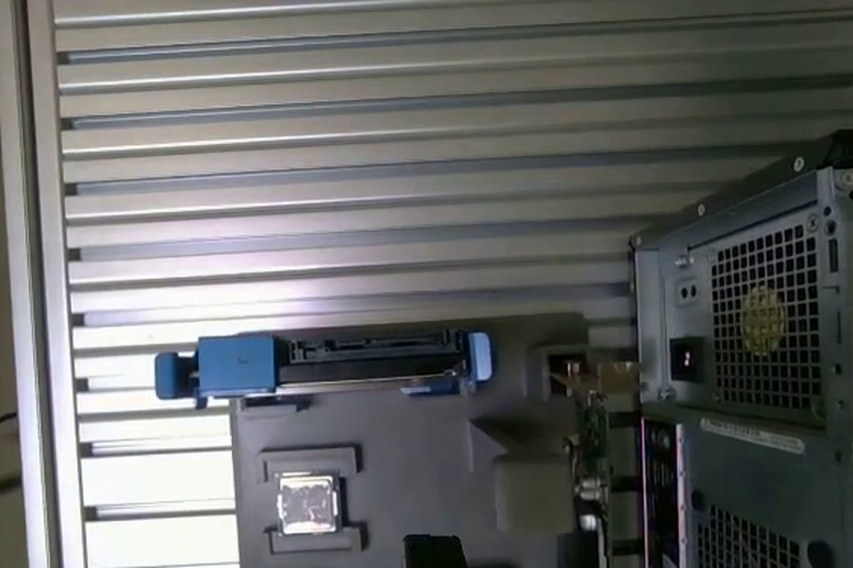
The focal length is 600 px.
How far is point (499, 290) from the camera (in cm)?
36.1
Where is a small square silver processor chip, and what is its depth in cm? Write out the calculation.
Location: (306, 496)
Endpoints: (278, 503), (338, 503)
Size in pixels = 338 - 278 = 60 px
Physical size ≈ 3.5 cm
Distance from the camera = focal length * physical size / size in pixels = 600 * 3.5 / 60 = 35.0 cm
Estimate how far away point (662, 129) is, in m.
0.36
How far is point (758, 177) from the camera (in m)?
0.23
